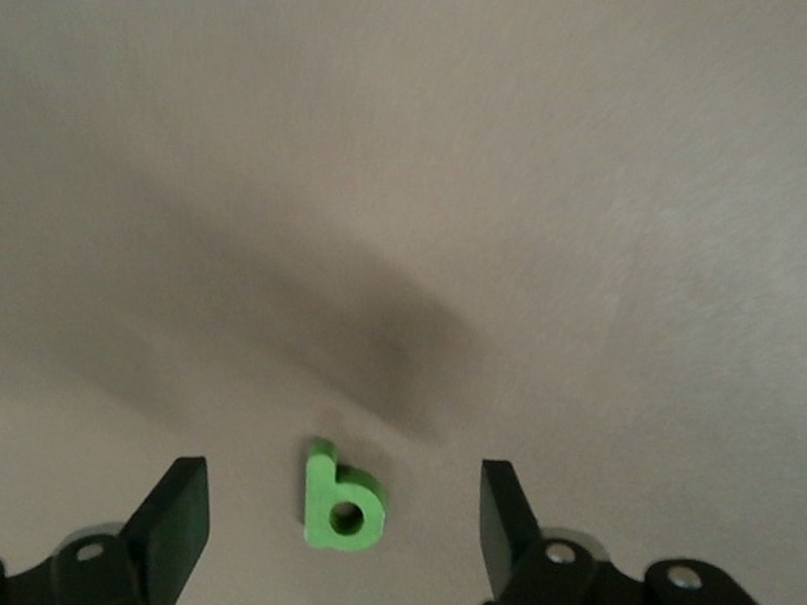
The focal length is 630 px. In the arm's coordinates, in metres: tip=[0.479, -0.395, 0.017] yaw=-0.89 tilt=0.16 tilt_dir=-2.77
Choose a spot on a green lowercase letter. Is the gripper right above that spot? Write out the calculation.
Green lowercase letter: pixel (342, 500)
Spot straight below the gripper: (349, 468)
Gap right in the image ≈ -0.002 m
Gap up in the image ≈ -0.009 m
Image right, in the arm's axes = (cos(yaw), sin(yaw)) = (cos(-0.89), sin(-0.89)) = (0.629, -0.777)
Image up, in the arm's axes = (-sin(yaw), cos(yaw)) = (0.777, 0.629)
Move = gap right × image right + gap up × image up = -0.002 × (0.629, -0.777) + (-0.009) × (0.777, 0.629) = (-0.008, -0.004) m
New position = tip + move = (0.479, -0.395) + (-0.008, -0.004) = (0.471, -0.399) m
Length of the move = √((-0.008)² + (-0.004)²) = 0.009 m
Lined up (within 0.02 m)? 0.009 < 0.02, so yes
